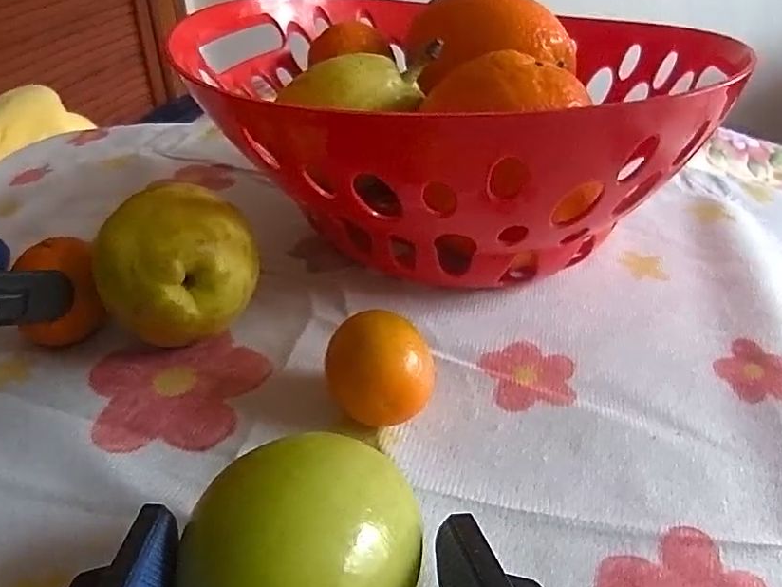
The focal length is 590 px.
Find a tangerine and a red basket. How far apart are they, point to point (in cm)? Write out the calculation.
Tangerine: pixel (377, 367), depth ≈ 16.2 cm
Red basket: pixel (445, 199), depth ≈ 16.5 cm
Difference across the image ≈ 5.4 cm
Depth difference = 16.5 - 16.2 = 0.3 cm
Distance = sqrt(difference across the image^2 + depth difference^2) = sqrt(5.4^2 + 0.3^2) = 5.4 cm
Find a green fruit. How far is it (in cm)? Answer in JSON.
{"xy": [298, 568], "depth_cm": 9.5}
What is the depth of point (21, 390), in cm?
20.8
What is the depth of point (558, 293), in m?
0.218
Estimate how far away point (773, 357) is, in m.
0.174
